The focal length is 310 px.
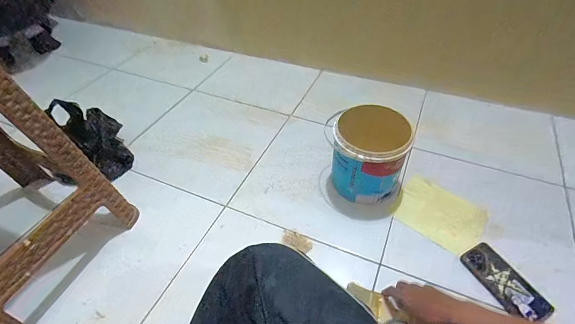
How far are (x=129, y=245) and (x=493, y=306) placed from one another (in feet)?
2.62

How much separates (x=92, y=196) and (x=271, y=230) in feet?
1.28

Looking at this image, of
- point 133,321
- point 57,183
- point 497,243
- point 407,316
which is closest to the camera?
point 407,316

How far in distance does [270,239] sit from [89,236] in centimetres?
58.7

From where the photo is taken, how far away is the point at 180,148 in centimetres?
95.1

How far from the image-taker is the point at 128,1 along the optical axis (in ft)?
4.67

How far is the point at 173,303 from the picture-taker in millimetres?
640

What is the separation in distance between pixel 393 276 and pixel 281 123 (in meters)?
0.58

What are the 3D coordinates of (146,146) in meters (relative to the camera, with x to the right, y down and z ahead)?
(-0.421, -0.046, 0.950)

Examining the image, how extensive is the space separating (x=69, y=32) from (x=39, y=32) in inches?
6.38

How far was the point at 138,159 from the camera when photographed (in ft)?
3.04

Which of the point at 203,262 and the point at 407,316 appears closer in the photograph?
the point at 407,316

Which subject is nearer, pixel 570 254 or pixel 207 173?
pixel 570 254

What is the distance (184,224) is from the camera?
0.78 meters

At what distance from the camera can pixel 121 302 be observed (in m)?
0.66

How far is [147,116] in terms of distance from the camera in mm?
1441

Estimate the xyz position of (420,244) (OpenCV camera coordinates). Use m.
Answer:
(0.309, 0.191, 0.712)

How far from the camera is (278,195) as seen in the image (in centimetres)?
84.2

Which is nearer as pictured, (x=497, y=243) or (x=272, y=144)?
(x=497, y=243)

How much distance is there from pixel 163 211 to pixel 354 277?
19.72 inches

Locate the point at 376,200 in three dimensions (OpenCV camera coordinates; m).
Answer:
(0.225, 0.097, 0.777)

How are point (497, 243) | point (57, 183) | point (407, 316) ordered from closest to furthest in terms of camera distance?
point (407, 316) → point (497, 243) → point (57, 183)

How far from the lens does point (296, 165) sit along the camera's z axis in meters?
0.90
